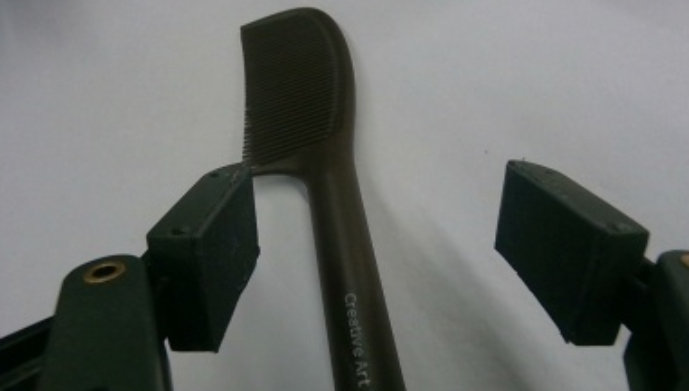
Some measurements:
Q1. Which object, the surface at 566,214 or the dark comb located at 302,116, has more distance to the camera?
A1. the dark comb located at 302,116

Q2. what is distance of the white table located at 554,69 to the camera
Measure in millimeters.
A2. 163 mm

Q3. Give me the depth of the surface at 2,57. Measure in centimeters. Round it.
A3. 24 cm

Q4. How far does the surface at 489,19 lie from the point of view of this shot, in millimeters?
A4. 186 mm

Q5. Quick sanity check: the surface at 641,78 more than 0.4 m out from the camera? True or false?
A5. false

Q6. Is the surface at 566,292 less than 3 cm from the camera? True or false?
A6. false

